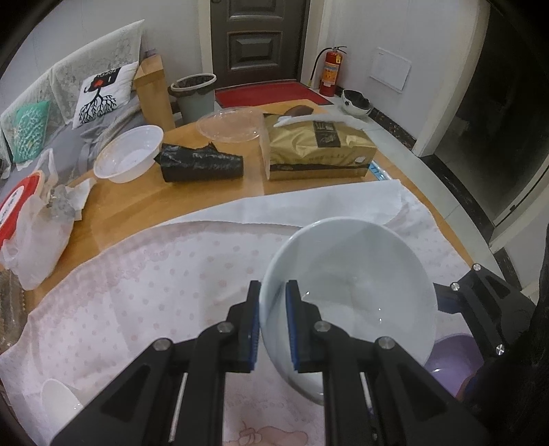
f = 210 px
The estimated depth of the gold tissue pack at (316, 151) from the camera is 253 mm.
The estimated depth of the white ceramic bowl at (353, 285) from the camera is 155 mm.
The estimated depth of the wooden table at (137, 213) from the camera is 254 mm.
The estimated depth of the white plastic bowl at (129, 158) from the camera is 314 mm.
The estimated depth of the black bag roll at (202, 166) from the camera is 263 mm.
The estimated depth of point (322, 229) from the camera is 132 mm.
